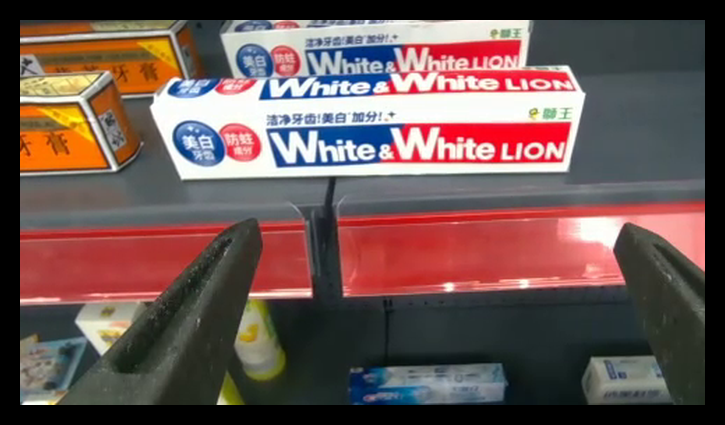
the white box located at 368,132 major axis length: 208 mm
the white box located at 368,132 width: 49 mm
